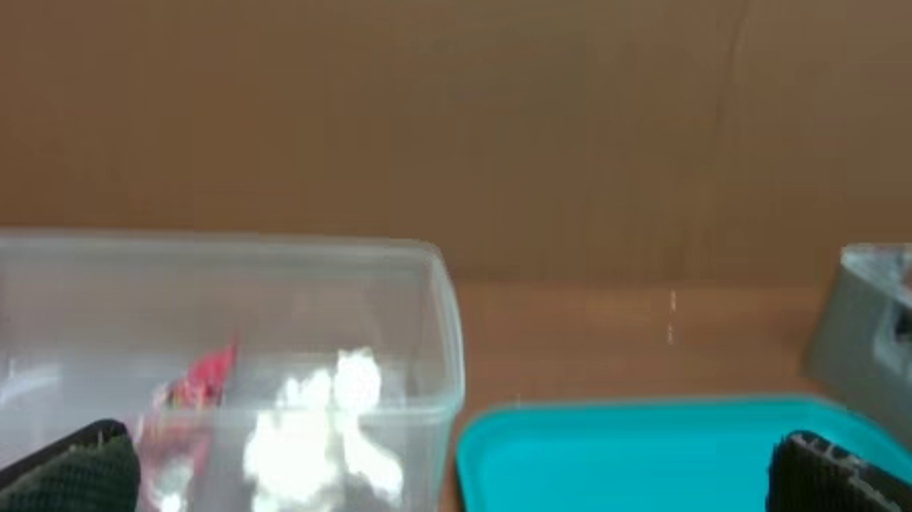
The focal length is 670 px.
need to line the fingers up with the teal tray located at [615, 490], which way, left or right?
Right for the teal tray located at [615, 490].
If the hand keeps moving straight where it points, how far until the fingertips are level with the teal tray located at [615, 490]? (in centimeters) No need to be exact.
Roughly 23 cm.
